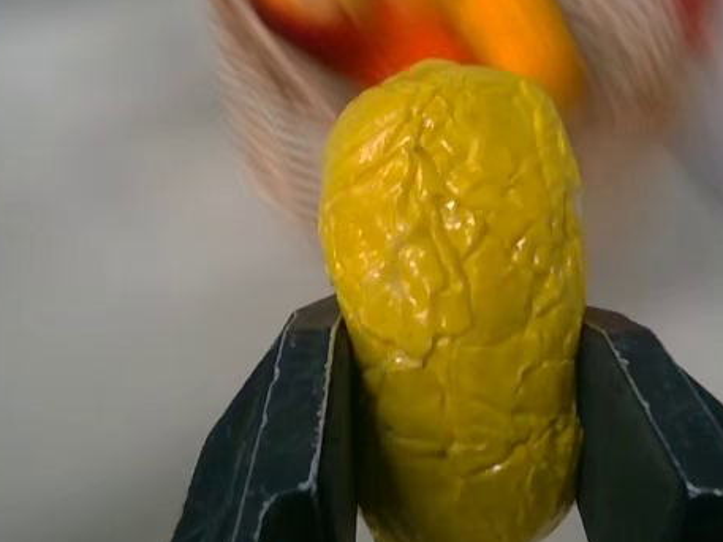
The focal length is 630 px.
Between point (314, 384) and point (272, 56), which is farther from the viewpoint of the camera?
point (272, 56)

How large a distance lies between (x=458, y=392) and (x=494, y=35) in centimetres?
22.4

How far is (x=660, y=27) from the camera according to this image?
236mm

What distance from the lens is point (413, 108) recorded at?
7.9 centimetres

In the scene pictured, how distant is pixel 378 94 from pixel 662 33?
202 mm

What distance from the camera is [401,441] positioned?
0.076 metres

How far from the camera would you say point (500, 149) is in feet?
0.251

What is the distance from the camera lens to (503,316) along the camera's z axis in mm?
73

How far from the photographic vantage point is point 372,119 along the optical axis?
0.081 metres

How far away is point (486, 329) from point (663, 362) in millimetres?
21

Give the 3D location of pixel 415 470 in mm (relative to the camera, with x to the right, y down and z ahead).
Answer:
(7, 24, 77)

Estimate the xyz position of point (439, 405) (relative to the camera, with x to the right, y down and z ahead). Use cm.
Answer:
(0.9, 1.6, 7.4)

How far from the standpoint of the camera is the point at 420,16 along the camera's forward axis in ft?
0.801

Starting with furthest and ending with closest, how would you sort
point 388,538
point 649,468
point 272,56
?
point 272,56 → point 388,538 → point 649,468

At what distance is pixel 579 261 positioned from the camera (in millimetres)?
79

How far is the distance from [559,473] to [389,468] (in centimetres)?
2.1

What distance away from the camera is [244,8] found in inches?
7.09

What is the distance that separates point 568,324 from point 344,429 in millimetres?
30

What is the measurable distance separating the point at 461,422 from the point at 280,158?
17.3 centimetres

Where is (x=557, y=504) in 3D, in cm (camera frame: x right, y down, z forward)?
(2.5, 2.9, 7.8)

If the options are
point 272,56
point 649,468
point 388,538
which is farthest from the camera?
point 272,56

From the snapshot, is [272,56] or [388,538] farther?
[272,56]
